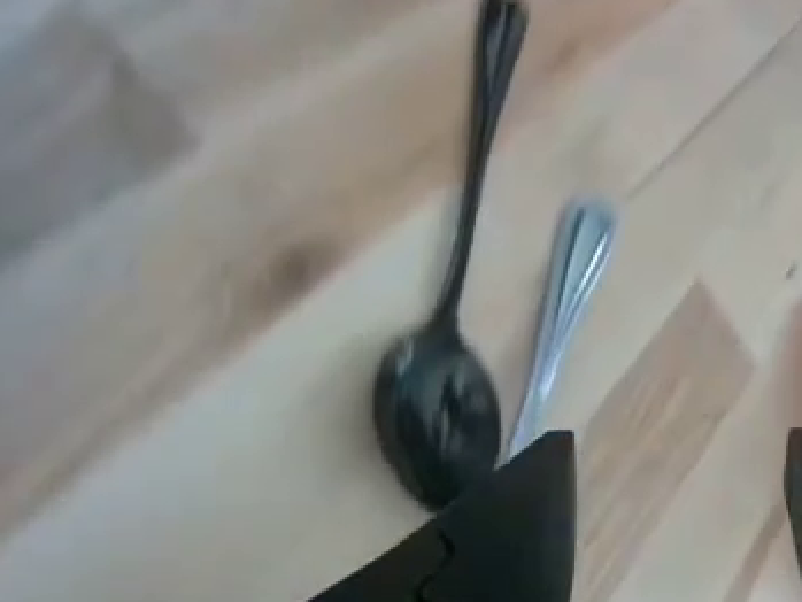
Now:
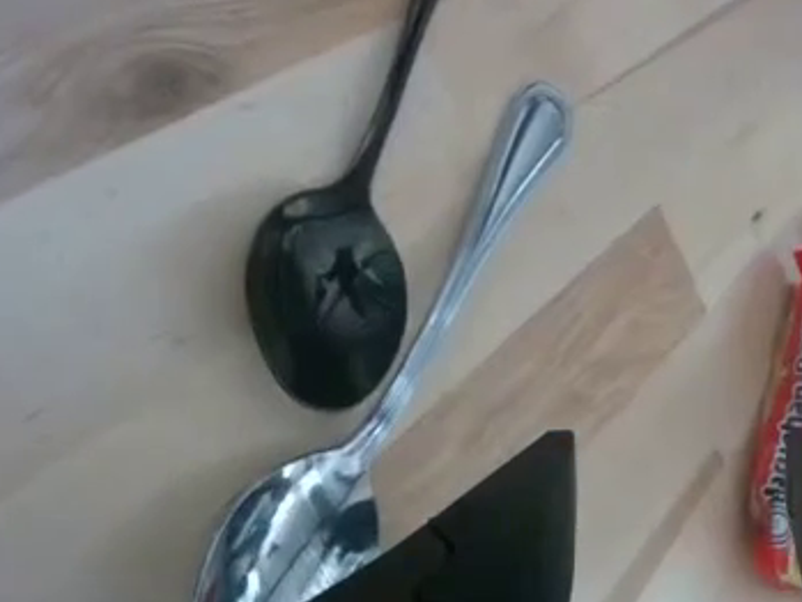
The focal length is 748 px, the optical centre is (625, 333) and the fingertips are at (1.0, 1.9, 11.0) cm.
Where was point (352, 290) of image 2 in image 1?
[459, 419]
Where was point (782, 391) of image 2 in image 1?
out of view
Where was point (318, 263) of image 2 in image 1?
[430, 399]
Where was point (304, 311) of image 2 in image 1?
[427, 446]
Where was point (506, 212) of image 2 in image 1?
[570, 314]
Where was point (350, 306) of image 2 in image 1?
[460, 434]
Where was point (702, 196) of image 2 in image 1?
[738, 260]
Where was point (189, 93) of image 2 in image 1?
[311, 274]
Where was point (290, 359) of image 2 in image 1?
[416, 477]
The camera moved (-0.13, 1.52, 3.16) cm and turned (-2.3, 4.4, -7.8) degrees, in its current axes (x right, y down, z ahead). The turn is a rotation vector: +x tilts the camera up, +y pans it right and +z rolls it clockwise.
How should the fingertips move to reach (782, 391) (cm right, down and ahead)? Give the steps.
Same point in image 1: out of view, so can't triangulate
Estimated depth: about 29.5 cm
Right of the camera = (x - centre x) * depth / focal length = (782 - 625) * 29.5 / 748 = 6.2 cm
Down from the camera = (y - centre y) * depth / focal length = (391 - 333) * 29.5 / 748 = 2.3 cm
From the fingertips = (right, down, depth) - fingertips = (6.2, 2.3, 29.5) - (1.0, 1.9, 11.0) = (5.2, 0.4, 18.5) cm
Between the fingers? no
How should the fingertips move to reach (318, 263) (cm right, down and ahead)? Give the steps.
Same point in image 1: (430, 399)
Lens distortion: small
Without the rotation = (430, 399) rotated by (2.3, -4.4, 7.8) degrees = (363, 339)
Disparity in y = 339 - 263 = 76 px
Pixels from centre = 339 - 333 = 6 px
Depth = (focal length * move down - pixels from centre * move ahead) / disparity = (748 * 1.52 - 6 * 3.16) / 76 = (1136.96 - 18.96) / 76 = 1118 / 76 = 14.7 cm
Right of the camera = (x - centre x) * depth / focal length = (318 - 625) * 14.7 / 748 = -6.0 cm
Down from the camera = (y - centre y) * depth / focal length = (263 - 333) * 14.7 / 748 = -1.4 cm
From the fingertips = (right, down, depth) - fingertips = (-6.0, -1.4, 14.7) - (1.0, 1.9, 11.0) = (-7.0, -3.3, 3.7) cm
Between the fingers? no
